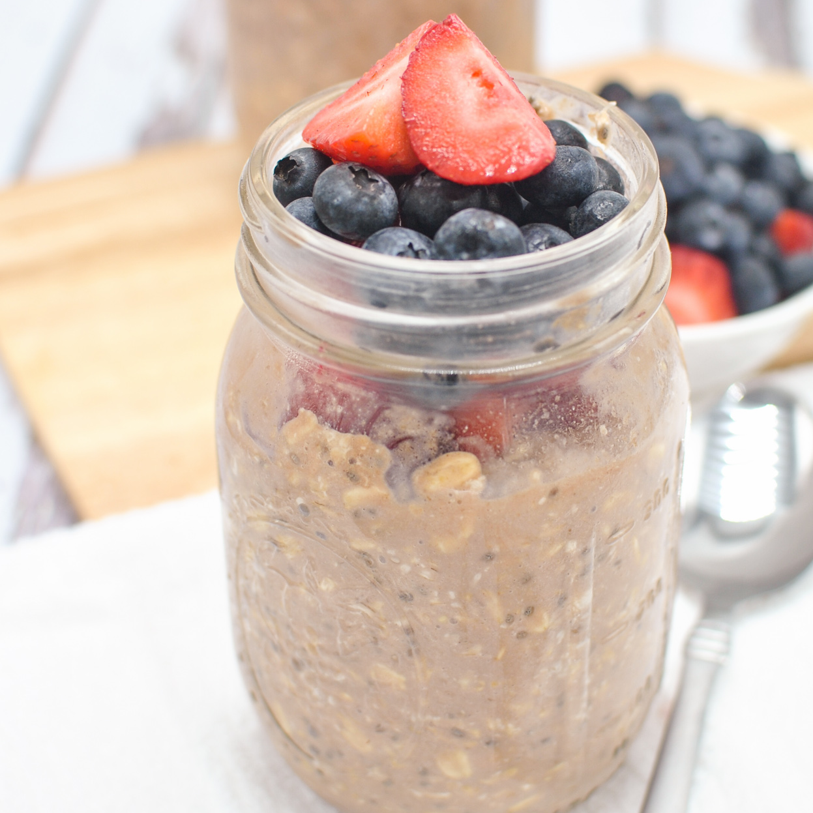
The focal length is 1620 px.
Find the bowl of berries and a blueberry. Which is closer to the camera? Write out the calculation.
Bowl of berries: pixel (741, 235), depth: about 43.5 cm
Blueberry: pixel (478, 236), depth: about 25.3 cm
Depths: 25.3 < 43.5
Closer: blueberry
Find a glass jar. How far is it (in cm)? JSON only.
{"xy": [452, 504], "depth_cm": 26.6}
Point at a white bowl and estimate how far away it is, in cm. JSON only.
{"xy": [770, 323], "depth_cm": 41.1}
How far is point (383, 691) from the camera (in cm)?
29.1
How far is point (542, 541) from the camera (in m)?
0.274
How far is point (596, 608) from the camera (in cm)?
29.1
